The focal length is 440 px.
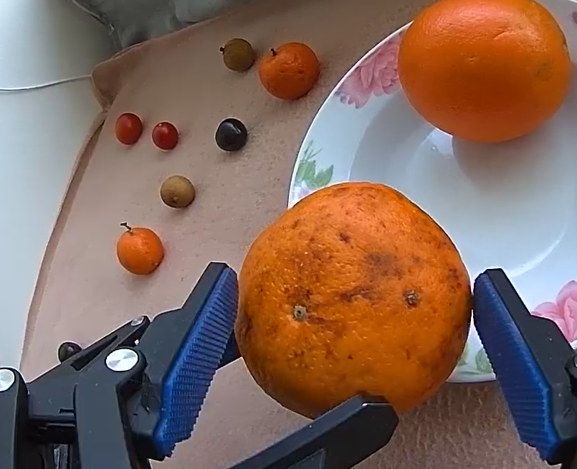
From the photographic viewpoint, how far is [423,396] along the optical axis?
0.357ft

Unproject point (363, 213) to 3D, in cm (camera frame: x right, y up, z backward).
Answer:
(2.0, 0.6, -11.6)

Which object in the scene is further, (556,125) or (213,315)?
(556,125)

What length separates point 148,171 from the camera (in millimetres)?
403

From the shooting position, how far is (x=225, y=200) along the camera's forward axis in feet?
1.008

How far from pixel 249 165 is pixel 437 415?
0.673 ft

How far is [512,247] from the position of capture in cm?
16.4

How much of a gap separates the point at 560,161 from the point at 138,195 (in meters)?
0.349

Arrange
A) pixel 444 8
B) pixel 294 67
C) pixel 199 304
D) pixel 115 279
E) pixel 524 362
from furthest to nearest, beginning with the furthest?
pixel 115 279
pixel 294 67
pixel 444 8
pixel 199 304
pixel 524 362

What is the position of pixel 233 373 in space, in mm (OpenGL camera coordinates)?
(-32, -79, -241)

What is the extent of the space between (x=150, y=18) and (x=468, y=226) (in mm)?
454

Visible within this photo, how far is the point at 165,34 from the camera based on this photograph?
1.528ft

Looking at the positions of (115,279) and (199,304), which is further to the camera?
(115,279)

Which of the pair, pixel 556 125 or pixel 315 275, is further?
pixel 556 125

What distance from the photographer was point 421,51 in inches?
6.20

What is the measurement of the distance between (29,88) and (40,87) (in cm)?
1.5

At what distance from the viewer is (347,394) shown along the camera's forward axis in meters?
0.105

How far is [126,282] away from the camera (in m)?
0.354

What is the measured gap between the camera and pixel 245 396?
0.230m

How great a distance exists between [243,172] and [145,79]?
0.280m

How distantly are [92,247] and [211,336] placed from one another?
0.368 metres

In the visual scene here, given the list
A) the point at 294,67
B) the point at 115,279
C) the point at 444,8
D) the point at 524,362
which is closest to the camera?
the point at 524,362

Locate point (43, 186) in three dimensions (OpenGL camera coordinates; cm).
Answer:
(-31.0, 4.8, -49.5)
